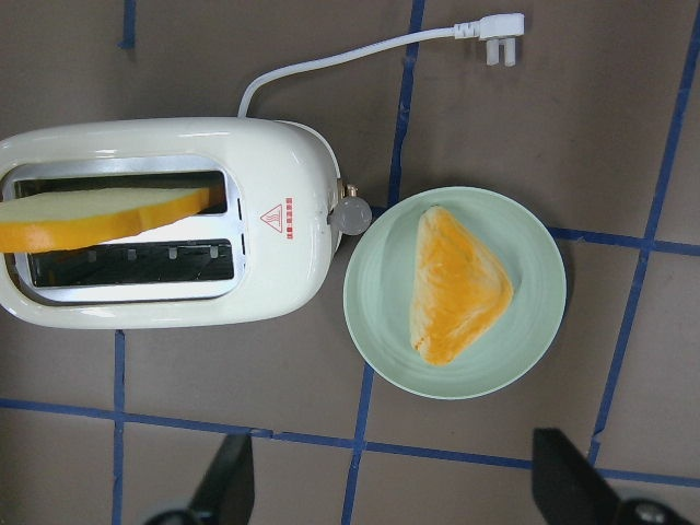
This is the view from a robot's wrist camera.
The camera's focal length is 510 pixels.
Question: How far ahead, along the approach direction, is the pale green plate at (377, 290) from the gripper fingers? Answer in mm. Tell me briefly.
Answer: 310 millimeters forward.

